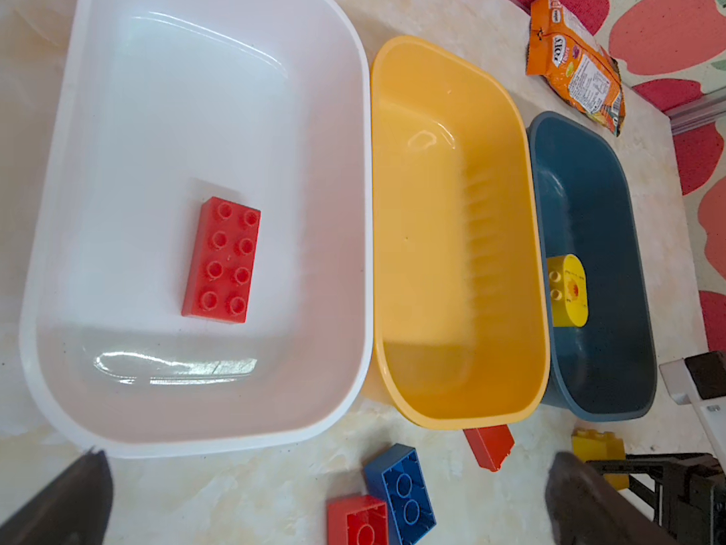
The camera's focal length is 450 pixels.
To centre the white tub located at [213, 92] by trimming the frame, which side should I trim, right or left?
Answer: Right.
To set a sponge in the same half of the image as the part of the dark blue-grey tub located at [602, 383], should the robot put it in the right or left half?
Answer: Right.
